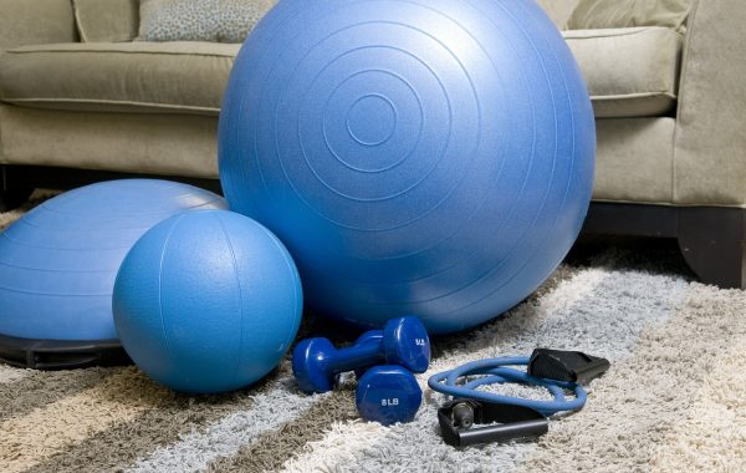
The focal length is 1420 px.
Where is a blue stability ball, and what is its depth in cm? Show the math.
Position in the image: (208, 303)
Edges: (118, 330), (295, 273)
Apparent size = √((295 - 118)² + (330 - 273)²) = 186 px
Actual size ≈ 23.6 cm
Distance from the camera = focal length × actual size / apparent size = 1420 × 23.6 / 186 = 180.2 cm
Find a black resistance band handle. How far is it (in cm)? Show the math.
Position in the image: (488, 415)
Edges: (438, 420), (547, 422)
Apparent size = √((547 - 438)² + (422 - 420)²) = 109 px
Actual size ≈ 13.2 cm
Distance from the camera = focal length × actual size / apparent size = 1420 × 13.2 / 109 = 172.0 cm
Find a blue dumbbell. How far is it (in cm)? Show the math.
Position in the image: (362, 355)
Edges: (292, 370), (429, 339)
Apparent size = √((429 - 292)² + (370 - 339)²) = 140 px
Actual size ≈ 18.1 cm
Distance from the camera = focal length × actual size / apparent size = 1420 × 18.1 / 140 = 183.6 cm
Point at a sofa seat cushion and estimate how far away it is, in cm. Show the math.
Position in the image: (629, 69)
Edges: (567, 44), (678, 85)
Apparent size = √((678 - 567)² + (85 - 44)²) = 118 px
Actual size ≈ 19.8 cm
Distance from the camera = focal length × actual size / apparent size = 1420 × 19.8 / 118 = 238.3 cm
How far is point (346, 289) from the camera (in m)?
1.951
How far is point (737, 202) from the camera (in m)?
2.339
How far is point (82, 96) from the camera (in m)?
2.907
